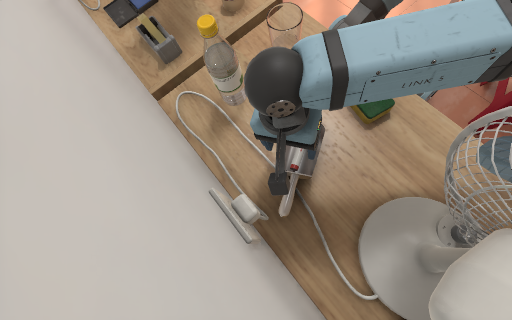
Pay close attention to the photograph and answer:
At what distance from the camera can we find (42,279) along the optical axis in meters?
0.05

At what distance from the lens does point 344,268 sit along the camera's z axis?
1.497 ft

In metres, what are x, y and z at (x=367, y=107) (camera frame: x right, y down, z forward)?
(0.229, -0.108, 0.514)

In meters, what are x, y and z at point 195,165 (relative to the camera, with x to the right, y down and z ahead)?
(-0.098, 0.009, 0.405)

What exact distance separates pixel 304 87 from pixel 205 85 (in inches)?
17.00

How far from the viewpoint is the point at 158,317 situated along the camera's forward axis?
0.07m

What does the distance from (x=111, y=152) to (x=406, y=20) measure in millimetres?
283

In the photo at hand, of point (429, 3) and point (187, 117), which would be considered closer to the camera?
point (187, 117)

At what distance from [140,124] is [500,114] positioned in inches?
12.76

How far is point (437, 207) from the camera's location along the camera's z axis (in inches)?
17.69

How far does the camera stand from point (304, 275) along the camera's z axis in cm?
46.2

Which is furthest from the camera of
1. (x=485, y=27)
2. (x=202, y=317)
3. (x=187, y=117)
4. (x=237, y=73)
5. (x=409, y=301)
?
(x=187, y=117)

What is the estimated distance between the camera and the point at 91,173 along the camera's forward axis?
3.79 inches

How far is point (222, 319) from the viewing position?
4.10 inches

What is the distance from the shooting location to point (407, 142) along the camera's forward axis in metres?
0.51

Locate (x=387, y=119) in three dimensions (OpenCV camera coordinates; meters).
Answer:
(0.280, -0.086, 0.533)

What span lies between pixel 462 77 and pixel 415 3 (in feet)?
5.87

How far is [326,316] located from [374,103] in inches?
16.34

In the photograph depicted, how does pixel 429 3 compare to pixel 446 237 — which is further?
pixel 429 3

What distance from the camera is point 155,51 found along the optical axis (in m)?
0.65

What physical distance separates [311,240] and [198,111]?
389 mm

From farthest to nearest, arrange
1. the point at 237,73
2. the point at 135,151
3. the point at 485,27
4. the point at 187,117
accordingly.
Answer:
1. the point at 187,117
2. the point at 237,73
3. the point at 485,27
4. the point at 135,151

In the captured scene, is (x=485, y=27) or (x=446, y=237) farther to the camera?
(x=446, y=237)
